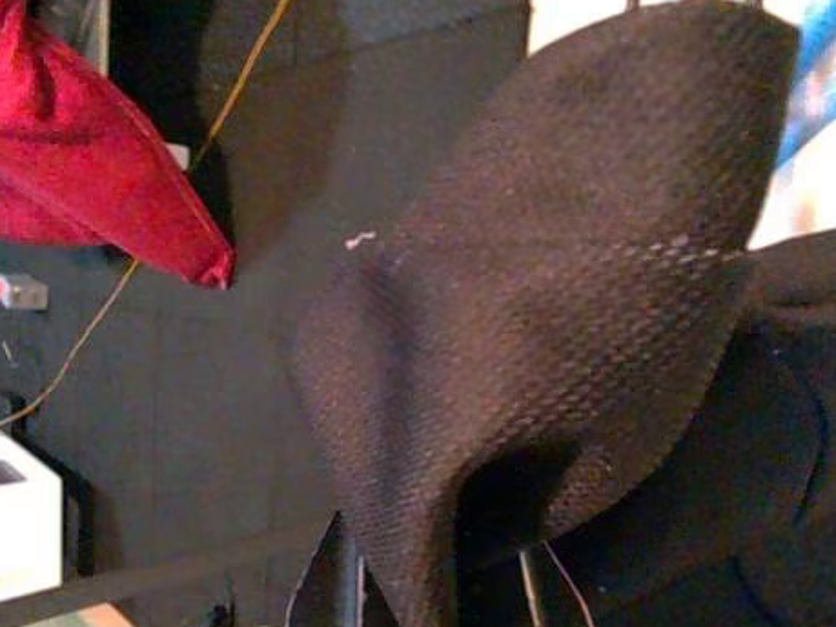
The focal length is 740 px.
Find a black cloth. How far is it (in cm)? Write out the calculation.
Pixel: (507, 358)
Endpoints: (353, 531), (794, 33)
Span in pixels = √((794 − 353)² + (531 − 33)²) = 665 px
Actual span ≈ 5.5 cm
Distance = focal length × actual span ÷ span in pixels = 740 × 5.5 ÷ 665 = 6.1 cm
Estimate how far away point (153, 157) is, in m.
1.229
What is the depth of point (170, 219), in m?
1.285
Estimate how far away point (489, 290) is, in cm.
6.1
